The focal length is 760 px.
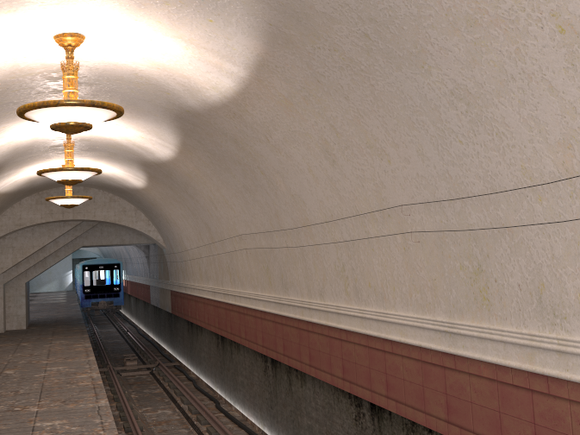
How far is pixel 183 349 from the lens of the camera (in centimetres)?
2094

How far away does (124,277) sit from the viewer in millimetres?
40128

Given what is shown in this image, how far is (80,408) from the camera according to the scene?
31.9 ft

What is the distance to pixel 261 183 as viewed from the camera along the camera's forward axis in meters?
9.90

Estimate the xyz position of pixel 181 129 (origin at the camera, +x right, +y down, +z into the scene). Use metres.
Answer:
(-1.51, -1.22, 10.51)

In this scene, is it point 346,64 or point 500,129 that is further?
point 346,64

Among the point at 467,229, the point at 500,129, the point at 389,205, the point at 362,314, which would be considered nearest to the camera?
the point at 500,129

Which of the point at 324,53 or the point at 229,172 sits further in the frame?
the point at 229,172

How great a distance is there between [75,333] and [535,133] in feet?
58.8

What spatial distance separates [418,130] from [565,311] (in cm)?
165

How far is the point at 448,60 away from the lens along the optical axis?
15.6 feet

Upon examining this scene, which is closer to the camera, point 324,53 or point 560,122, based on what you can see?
point 560,122

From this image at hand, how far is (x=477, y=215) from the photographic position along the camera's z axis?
5462mm

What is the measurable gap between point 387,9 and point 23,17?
340 centimetres

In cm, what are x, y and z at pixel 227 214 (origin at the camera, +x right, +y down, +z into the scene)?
(-105, -5, 1267)

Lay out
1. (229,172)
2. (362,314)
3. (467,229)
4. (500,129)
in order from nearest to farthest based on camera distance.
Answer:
(500,129) < (467,229) < (362,314) < (229,172)

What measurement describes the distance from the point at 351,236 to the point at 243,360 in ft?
21.7

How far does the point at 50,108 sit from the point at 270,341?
5919 mm

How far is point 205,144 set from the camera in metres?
10.5

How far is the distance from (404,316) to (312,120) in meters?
1.96

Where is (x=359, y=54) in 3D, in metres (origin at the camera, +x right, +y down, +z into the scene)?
(0.50, -1.17, 5.51)

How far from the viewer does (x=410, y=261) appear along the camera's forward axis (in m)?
6.69

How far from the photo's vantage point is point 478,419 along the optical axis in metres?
5.85
